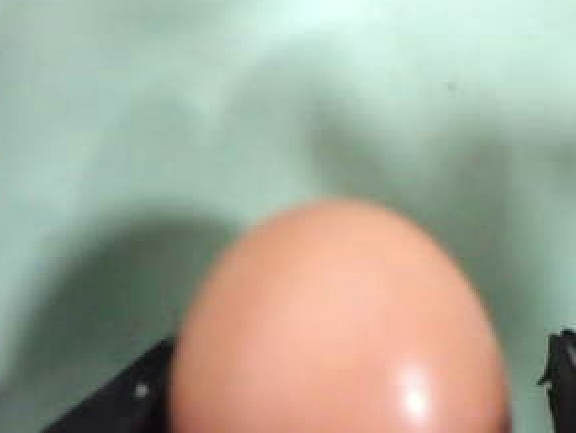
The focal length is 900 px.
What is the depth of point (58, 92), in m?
0.107
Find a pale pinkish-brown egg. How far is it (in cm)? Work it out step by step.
Location: (341, 426)
Edges: (172, 412), (507, 412)
Apparent size = 507 - 172 = 335 px
Actual size ≈ 3.8 cm
Depth = focal length · actual size / apparent size = 900 · 3.8 / 335 = 10.2 cm
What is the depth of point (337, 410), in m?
0.094
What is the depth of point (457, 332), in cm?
10.3
